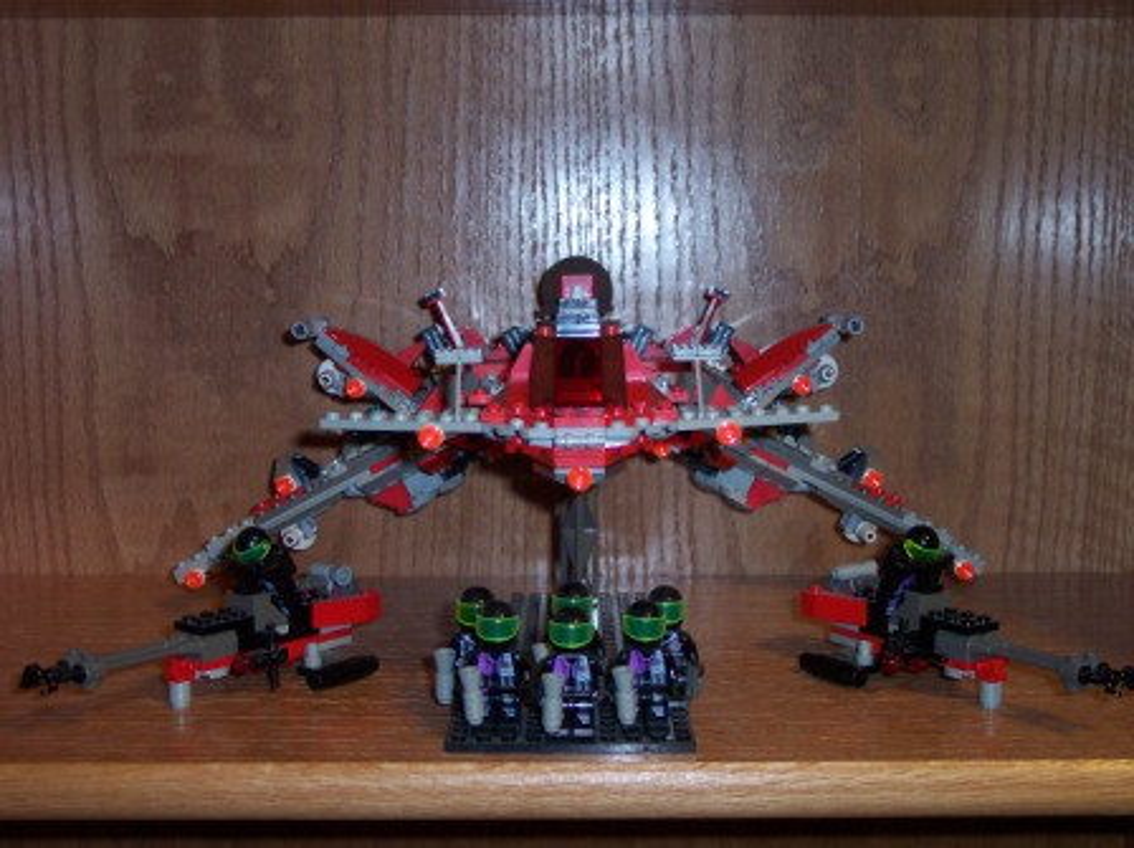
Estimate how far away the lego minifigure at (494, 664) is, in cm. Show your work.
Edge pixels: (492, 599), (492, 727)
Actual size ≈ 4.2 cm
Size in the image = 727 − 599 = 128 px
Focal length ≈ 1670 px
Distance = focal length × actual size ÷ size in the image = 1670 × 4.2 ÷ 128 = 54.8 cm
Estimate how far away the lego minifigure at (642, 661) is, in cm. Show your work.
Edge pixels: (643, 598), (657, 740)
Actual size ≈ 4.7 cm
Size in the image = √((657 − 643)² + (740 − 598)²) = 143 px
Distance = focal length × actual size ÷ size in the image = 1670 × 4.7 ÷ 143 = 54.9 cm
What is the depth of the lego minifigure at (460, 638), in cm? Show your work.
Edge pixels: (481, 586), (436, 702)
Actual size ≈ 4.3 cm
Size in the image = √((481 − 436)² + (702 − 586)²) = 124 px
Distance = focal length × actual size ÷ size in the image = 1670 × 4.3 ÷ 124 = 57.9 cm
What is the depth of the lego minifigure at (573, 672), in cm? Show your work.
Edge pixels: (569, 605), (569, 738)
Actual size ≈ 4.3 cm
Size in the image = 738 − 605 = 133 px
Distance = focal length × actual size ÷ size in the image = 1670 × 4.3 ÷ 133 = 54.0 cm
